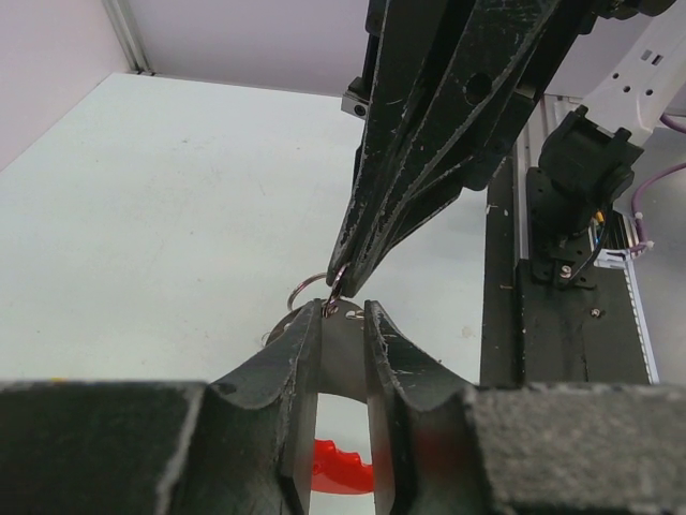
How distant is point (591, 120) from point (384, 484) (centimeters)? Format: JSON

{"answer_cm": 44.6}

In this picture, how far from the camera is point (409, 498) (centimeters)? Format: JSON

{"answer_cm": 6.6}

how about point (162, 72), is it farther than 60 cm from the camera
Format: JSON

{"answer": true}

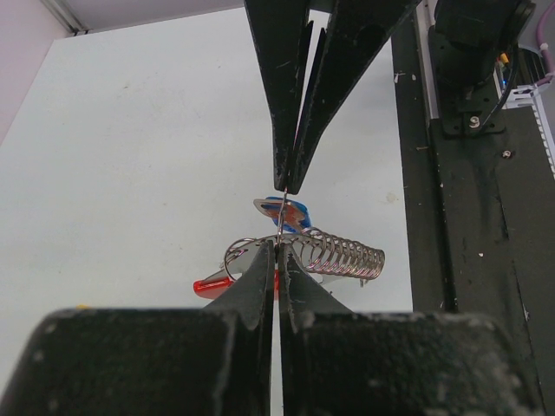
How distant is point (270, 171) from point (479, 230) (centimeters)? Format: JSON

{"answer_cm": 26.2}

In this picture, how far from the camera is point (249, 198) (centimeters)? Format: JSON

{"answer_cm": 45.5}

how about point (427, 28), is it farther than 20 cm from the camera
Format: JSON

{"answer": true}

